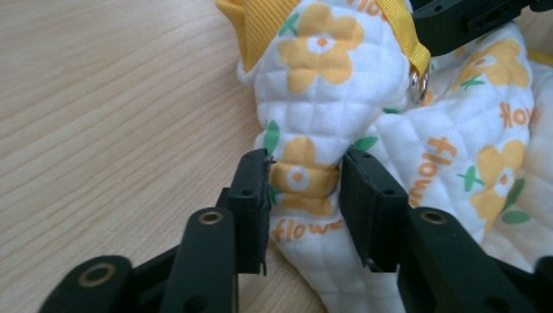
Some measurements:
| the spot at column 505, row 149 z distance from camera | 9 centimeters |
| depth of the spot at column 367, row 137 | 10 centimeters |
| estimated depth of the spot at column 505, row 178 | 9 centimeters |
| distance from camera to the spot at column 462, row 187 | 9 centimeters |
